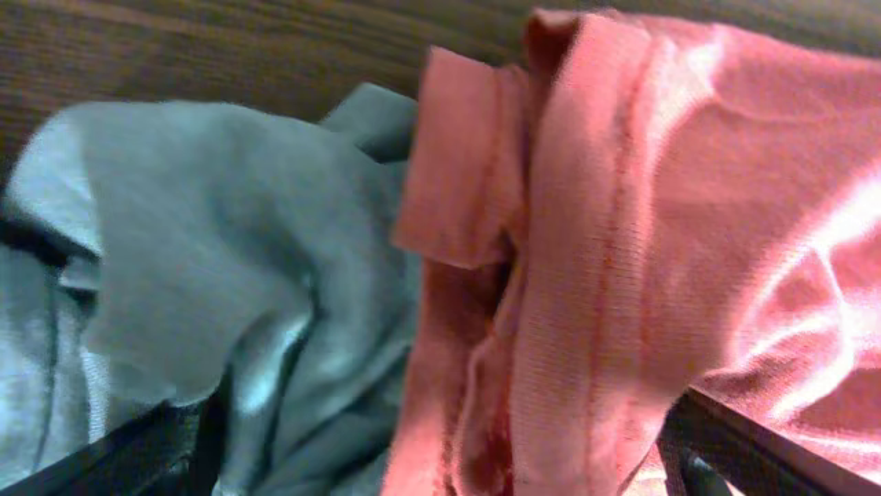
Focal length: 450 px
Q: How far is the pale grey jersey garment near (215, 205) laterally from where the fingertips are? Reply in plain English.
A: Centering the tool tip on the pale grey jersey garment near (215, 205) calls for a sideways translation of 0.037m to the left.
